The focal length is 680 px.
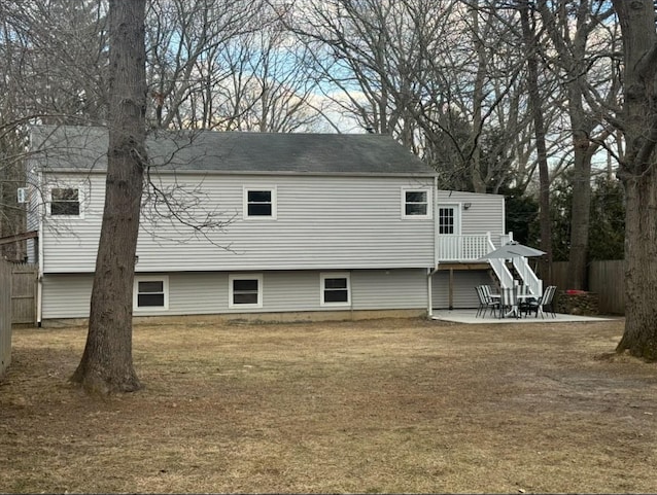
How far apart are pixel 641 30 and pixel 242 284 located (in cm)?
1350

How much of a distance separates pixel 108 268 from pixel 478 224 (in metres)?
17.7

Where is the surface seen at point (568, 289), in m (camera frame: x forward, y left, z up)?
(24.22, -8.57, -1.51)

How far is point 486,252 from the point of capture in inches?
892

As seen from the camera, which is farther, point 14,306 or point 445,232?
point 445,232

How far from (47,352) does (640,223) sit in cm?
1057

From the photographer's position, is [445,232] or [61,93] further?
[445,232]

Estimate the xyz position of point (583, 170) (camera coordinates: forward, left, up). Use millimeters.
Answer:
(23859, -8950, 2712)

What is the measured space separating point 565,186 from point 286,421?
81.1ft

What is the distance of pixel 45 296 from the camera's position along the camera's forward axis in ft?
63.1

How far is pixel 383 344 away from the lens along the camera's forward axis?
1438 cm

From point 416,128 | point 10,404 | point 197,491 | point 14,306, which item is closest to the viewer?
point 197,491

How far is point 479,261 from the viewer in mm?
22484

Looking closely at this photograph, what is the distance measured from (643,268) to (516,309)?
9394 mm

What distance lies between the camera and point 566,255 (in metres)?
27.9

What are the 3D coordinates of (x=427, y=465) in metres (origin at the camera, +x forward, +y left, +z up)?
(5.21, -0.76, -1.68)

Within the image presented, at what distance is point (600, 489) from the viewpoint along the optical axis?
4.64 m

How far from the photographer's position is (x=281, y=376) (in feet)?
32.3

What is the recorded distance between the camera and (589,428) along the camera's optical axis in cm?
656

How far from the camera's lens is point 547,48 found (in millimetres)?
11117

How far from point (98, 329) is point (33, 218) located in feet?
41.2

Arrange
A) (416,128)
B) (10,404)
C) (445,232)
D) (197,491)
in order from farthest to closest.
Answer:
1. (416,128)
2. (445,232)
3. (10,404)
4. (197,491)

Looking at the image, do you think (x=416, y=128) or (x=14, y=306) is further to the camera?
(x=416, y=128)
